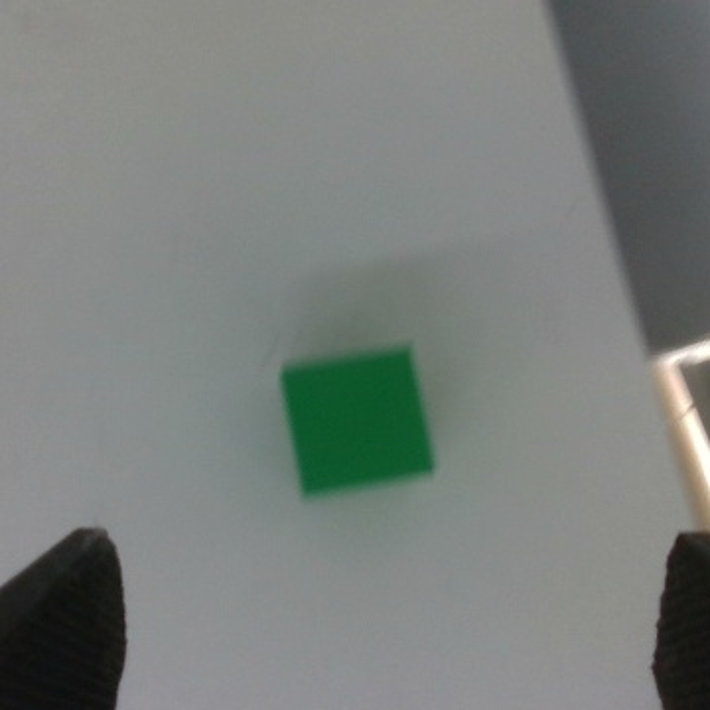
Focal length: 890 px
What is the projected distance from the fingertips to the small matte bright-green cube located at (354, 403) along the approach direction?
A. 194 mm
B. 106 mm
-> A
